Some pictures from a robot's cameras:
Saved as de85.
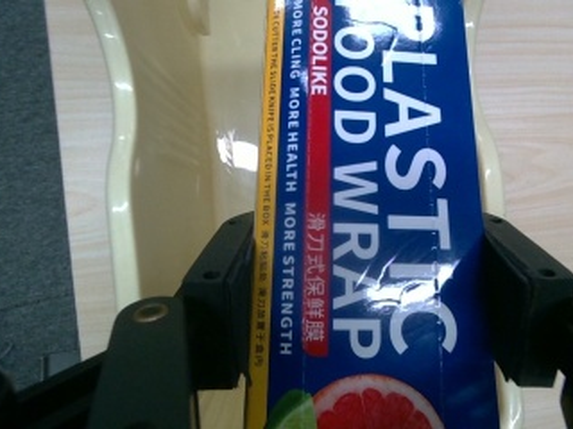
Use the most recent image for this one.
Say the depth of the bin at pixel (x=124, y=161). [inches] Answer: roughly 6.7 inches
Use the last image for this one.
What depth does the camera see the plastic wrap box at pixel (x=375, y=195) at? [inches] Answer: roughly 3.5 inches
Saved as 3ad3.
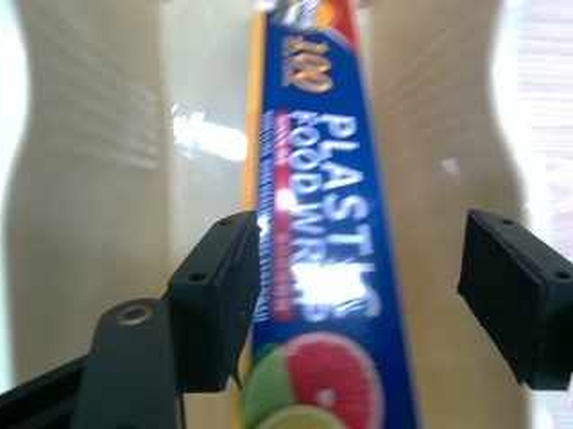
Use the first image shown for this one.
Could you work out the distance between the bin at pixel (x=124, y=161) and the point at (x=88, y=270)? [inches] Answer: roughly 7.1 inches
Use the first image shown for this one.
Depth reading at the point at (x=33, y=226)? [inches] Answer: roughly 38.2 inches
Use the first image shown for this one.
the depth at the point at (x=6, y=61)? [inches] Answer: roughly 38.1 inches
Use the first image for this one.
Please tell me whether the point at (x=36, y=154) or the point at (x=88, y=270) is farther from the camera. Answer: the point at (x=36, y=154)
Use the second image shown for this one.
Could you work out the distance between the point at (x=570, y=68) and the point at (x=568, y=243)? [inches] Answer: roughly 5.3 inches
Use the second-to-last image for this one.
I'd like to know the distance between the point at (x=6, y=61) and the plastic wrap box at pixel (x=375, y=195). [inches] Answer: roughly 45.8 inches
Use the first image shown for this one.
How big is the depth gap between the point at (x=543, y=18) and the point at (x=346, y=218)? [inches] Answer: roughly 9.1 inches
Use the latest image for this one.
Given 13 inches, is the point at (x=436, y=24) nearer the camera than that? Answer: yes
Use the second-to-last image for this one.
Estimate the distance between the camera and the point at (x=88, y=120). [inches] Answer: roughly 12.3 inches
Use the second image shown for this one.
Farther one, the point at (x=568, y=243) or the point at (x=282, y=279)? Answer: the point at (x=568, y=243)
